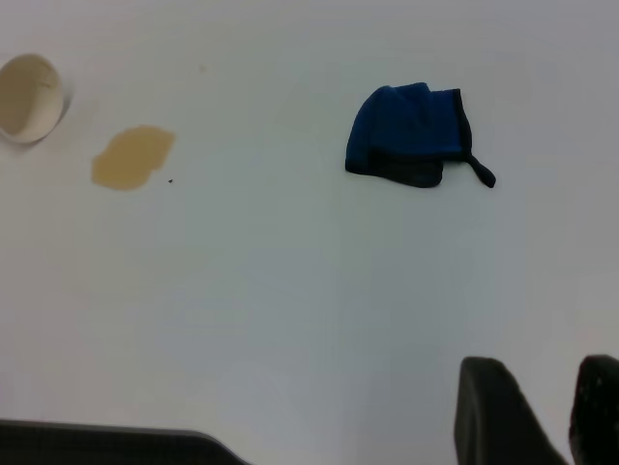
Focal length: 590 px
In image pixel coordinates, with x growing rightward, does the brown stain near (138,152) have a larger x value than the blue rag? no
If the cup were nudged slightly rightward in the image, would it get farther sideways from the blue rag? no
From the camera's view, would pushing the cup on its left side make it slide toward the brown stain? yes
